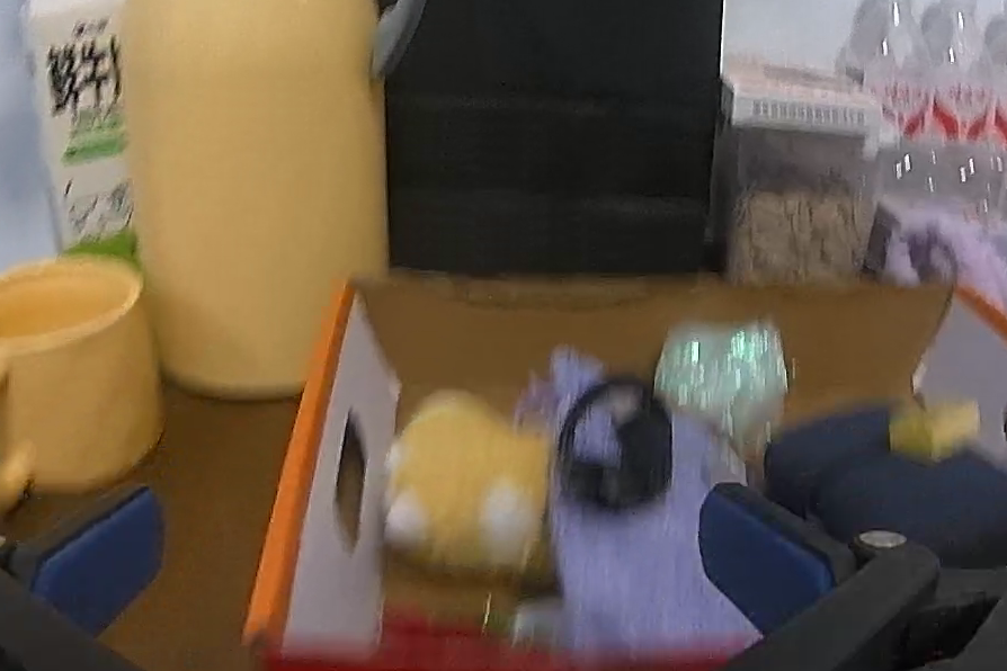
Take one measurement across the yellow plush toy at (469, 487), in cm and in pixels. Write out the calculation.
Actual size: about 5.3 cm
Edge pixels: (387, 483), (547, 491)
Size in the image = sqrt((547 - 387)^2 + (491 - 483)^2) = 160 px
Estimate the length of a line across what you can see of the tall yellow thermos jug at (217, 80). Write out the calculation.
Actual size: about 12.8 cm
Edge pixels: (124, 73), (381, 95)
Size in the image = sqrt((381 - 124)^2 + (95 - 73)^2) = 258 px
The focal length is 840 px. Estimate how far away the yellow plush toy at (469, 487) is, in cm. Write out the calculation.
Depth = focal length * actual size / size in the image = 840 * 5.3 / 160 = 27.8 cm
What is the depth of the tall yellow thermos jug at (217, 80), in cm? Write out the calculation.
Depth = focal length * actual size / size in the image = 840 * 12.8 / 258 = 41.7 cm
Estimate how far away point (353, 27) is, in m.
0.390
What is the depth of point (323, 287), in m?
0.421
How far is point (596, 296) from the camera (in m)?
0.395
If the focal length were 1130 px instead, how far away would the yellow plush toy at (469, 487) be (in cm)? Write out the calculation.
Depth = focal length * actual size / size in the image = 1130 * 5.3 / 160 = 37.4 cm
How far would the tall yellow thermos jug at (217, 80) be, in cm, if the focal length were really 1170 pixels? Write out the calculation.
Depth = focal length * actual size / size in the image = 1170 * 12.8 / 258 = 58.0 cm
